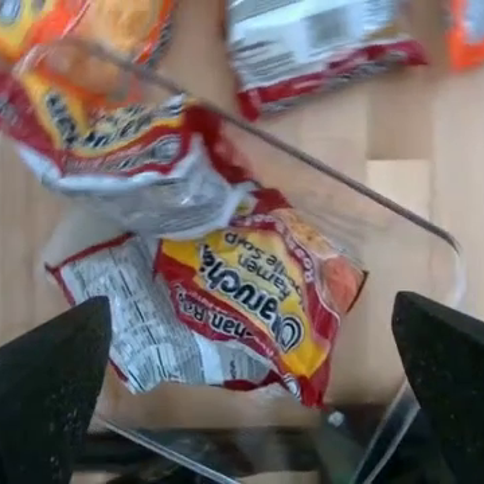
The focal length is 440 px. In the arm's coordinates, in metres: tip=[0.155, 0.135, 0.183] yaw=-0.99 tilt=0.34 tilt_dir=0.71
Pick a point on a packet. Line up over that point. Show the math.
Packet: at (262, 281)
Spot straight below the gripper: (244, 271)
Error right in the image ≈ 0.010 m
Error up in the image ≈ -0.005 m
Image right, in the arm's axes = (cos(yaw), sin(yaw)) = (cos(-0.99), sin(-0.99)) = (0.549, -0.836)
Image up, in the arm's axes = (-sin(yaw), cos(yaw)) = (0.836, 0.549)
Move = error right × image right + error up × image up = 0.010 × (0.549, -0.836) + (-0.005) × (0.836, 0.549) = (0.001, -0.011) m
Target = tip + move = (0.155, 0.135) + (0.001, -0.011) = (0.156, 0.124) m
Length of the move = √(0.001² + (-0.011)²) = 0.011 m
Lined up before the move (within 0.02 m)? 0.011 < 0.02, so yes
